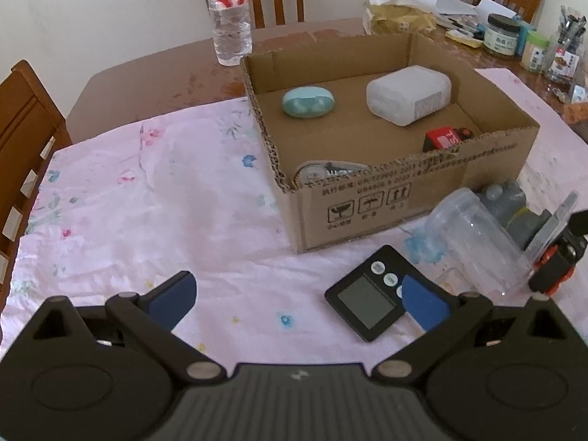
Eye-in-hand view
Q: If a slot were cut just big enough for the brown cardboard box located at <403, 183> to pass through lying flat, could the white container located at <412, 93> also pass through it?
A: yes
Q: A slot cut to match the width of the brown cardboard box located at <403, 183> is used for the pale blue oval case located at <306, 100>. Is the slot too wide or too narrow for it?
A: too wide
